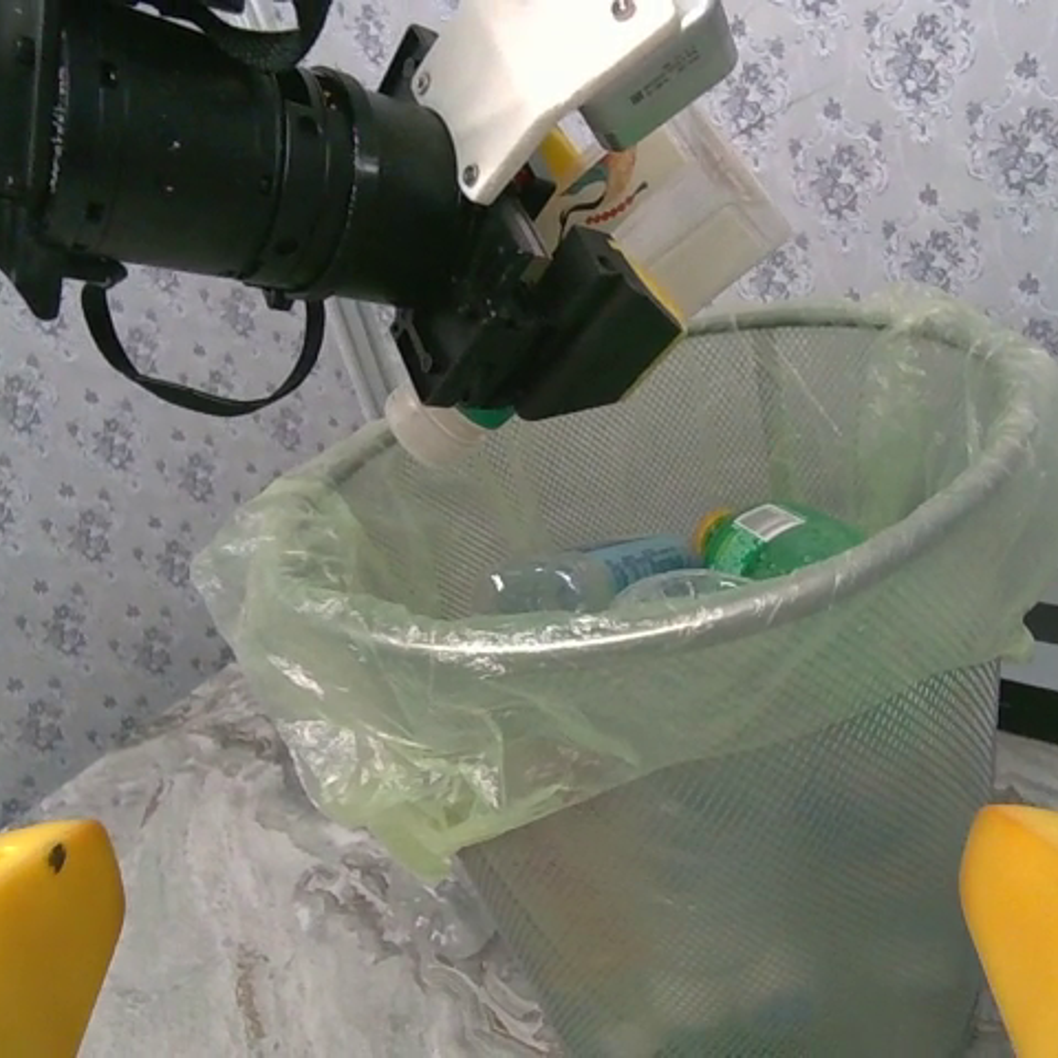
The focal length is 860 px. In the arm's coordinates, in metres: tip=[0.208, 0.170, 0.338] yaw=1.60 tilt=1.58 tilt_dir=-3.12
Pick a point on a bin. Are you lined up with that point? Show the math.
Bin: at (702, 803)
Where the gripper would land if lowered vertically: below the image
Error right in the image ~ 0.018 m
Error up in the image ~ 0.114 m
Image right, in the arm's axes = (cos(yaw), sin(yaw)) = (cos(1.60), sin(1.60)) = (-0.029, 1.000)
Image up, in the arm's axes = (-sin(yaw), cos(yaw)) = (-1.000, -0.029)
Move = error right * image right + error up * image up = 0.018 * (-0.029, 1.000) + 0.114 * (-1.000, -0.029) = (-0.115, 0.015) m
New position = tip + move = (0.208, 0.170) + (-0.115, 0.015) = (0.093, 0.185) m
Length of the move = sqrt((-0.115)**2 + 0.015**2) = 0.116 m
Lined up (within 0.02 m)? 0.116 >= 0.02, so no
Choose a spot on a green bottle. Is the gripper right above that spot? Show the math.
Green bottle: at (765, 541)
Where the gripper would land if lowered vertically: below the image
Error right in the image ~ 0.066 m
Error up in the image ~ 0.220 m
Image right, in the arm's axes = (cos(yaw), sin(yaw)) = (cos(1.60), sin(1.60)) = (-0.029, 1.000)
Image up, in the arm's axes = (-sin(yaw), cos(yaw)) = (-1.000, -0.029)
Move = error right * image right + error up * image up = 0.066 * (-0.029, 1.000) + 0.220 * (-1.000, -0.029) = (-0.222, 0.060) m
New position = tip + move = (0.208, 0.170) + (-0.222, 0.060) = (-0.014, 0.230) m
Length of the move = sqrt((-0.222)**2 + 0.060**2) = 0.230 m
Lined up (within 0.02 m)? 0.230 >= 0.02, so no
